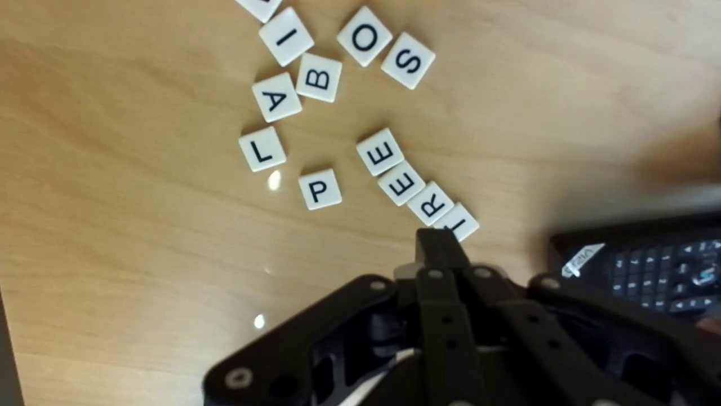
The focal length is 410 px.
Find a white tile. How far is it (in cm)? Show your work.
Position in the image: (364, 37)
Opposite edges: (348, 52), (380, 20)
Apparent size = sqrt((380 - 348)^2 + (52 - 20)^2) = 45 px
Real size ≈ 1.9 cm
Distance = focal length * real size / apparent size = 410 * 1.9 / 45 = 17.3 cm
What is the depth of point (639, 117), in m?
0.20
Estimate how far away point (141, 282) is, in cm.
24.2
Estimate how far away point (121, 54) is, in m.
0.19
